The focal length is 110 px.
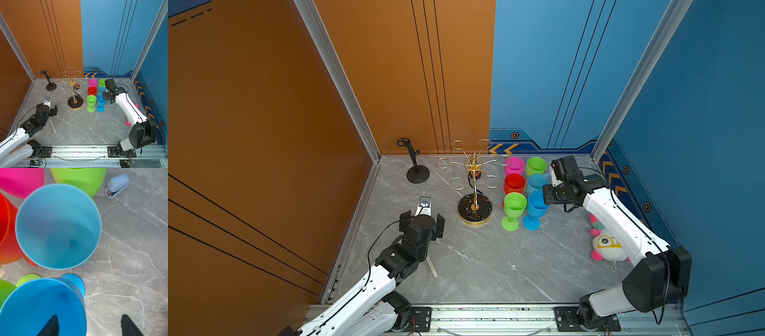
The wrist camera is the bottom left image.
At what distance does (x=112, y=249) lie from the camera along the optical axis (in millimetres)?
277

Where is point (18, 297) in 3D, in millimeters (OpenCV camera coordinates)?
(-69, 45, 124)

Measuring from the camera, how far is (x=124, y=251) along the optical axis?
276 mm

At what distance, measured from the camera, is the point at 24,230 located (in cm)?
12.6

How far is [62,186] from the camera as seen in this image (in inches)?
4.81

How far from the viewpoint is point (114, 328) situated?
0.255m

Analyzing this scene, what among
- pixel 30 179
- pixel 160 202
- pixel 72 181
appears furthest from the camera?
pixel 160 202

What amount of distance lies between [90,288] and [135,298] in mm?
110

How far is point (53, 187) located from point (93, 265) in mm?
186

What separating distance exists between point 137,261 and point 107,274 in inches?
3.10

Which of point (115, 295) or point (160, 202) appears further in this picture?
point (160, 202)

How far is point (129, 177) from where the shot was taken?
29.9 centimetres

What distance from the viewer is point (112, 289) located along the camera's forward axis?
266 mm

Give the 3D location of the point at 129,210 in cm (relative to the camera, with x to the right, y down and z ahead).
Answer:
(11.7, -9.9, 28.8)

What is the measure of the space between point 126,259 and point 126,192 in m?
0.160

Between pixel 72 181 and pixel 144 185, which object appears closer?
pixel 72 181

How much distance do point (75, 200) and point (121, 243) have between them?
0.589 feet

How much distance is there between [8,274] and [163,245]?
38.4 centimetres

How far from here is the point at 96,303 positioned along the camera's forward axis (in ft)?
0.865

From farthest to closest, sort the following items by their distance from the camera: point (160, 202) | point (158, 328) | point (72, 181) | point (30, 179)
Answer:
point (160, 202)
point (158, 328)
point (30, 179)
point (72, 181)

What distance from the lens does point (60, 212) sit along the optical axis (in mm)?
162

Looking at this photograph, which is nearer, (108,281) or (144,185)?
(108,281)

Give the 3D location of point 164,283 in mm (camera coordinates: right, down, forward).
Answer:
(197, 71, 263)
